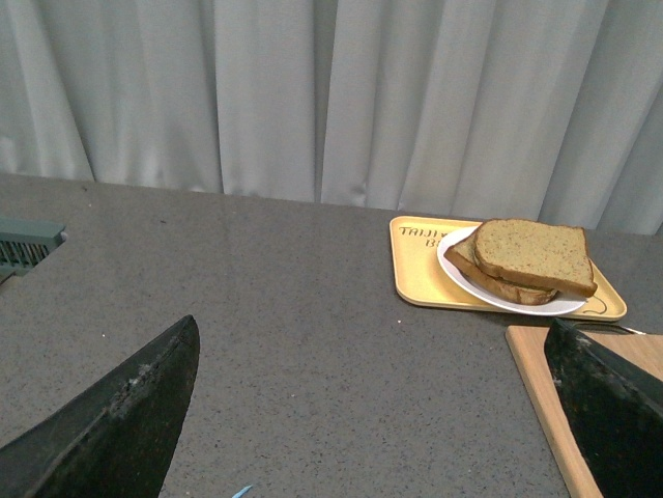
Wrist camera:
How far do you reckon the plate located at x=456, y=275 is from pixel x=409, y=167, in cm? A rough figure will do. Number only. 24
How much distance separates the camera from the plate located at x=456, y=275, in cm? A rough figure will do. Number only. 55
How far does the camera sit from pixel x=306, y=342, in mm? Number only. 469
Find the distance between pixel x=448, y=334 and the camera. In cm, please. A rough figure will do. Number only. 50
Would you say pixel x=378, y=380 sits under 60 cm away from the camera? Yes
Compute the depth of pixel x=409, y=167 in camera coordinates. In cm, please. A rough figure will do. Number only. 71
